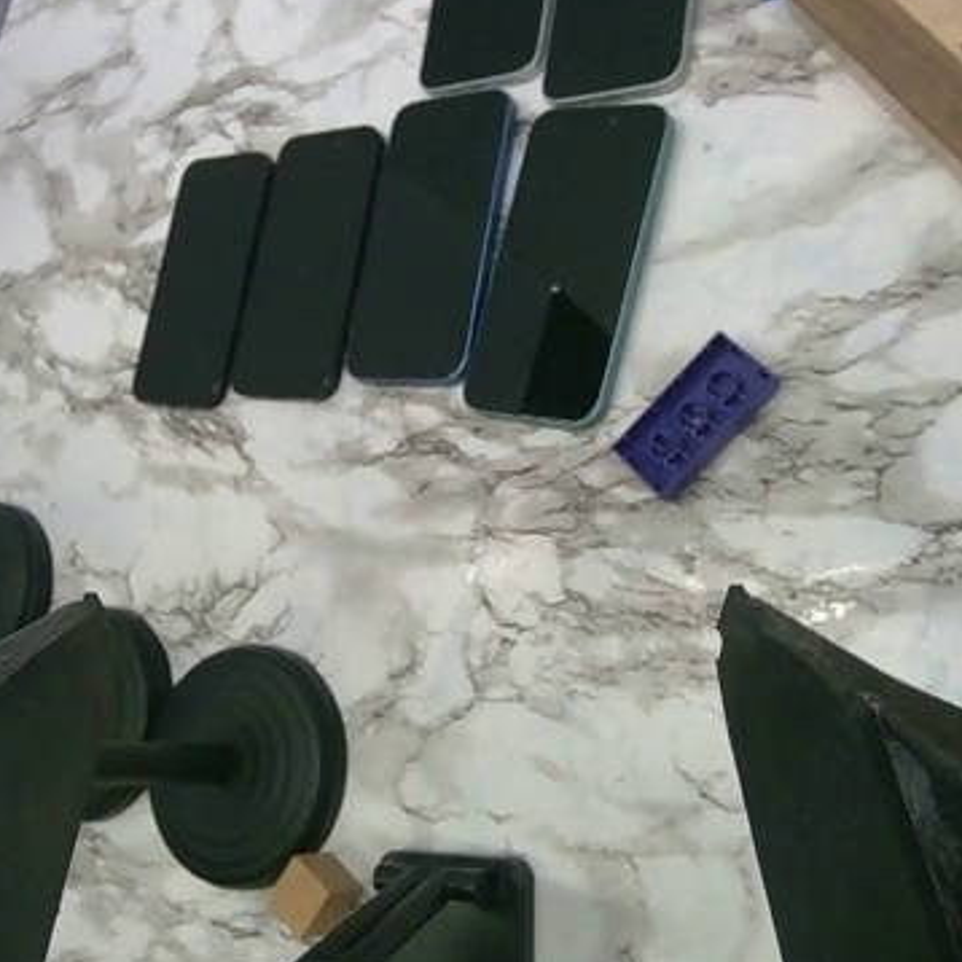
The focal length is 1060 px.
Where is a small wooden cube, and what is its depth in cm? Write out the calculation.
Pixel: (315, 896)
Edge pixels: (284, 923), (343, 864)
Size in pixels = sqrt((343 - 284)^2 + (923 - 864)^2) = 83 px
Actual size ≈ 3.4 cm
Depth = focal length * actual size / size in pixels = 1060 * 3.4 / 83 = 43.4 cm
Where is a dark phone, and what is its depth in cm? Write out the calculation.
Pixel: (219, 200)
Edge pixels: (175, 405), (227, 158)
Size in pixels = sqrt((227 - 175)^2 + (405 - 158)^2) = 252 px
Actual size ≈ 14.6 cm
Depth = focal length * actual size / size in pixels = 1060 * 14.6 / 252 = 61.4 cm
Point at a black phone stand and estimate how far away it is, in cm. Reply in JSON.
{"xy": [444, 925], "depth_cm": 42.0}
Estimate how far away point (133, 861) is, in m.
0.53
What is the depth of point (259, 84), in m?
0.61
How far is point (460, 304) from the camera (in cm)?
49.0
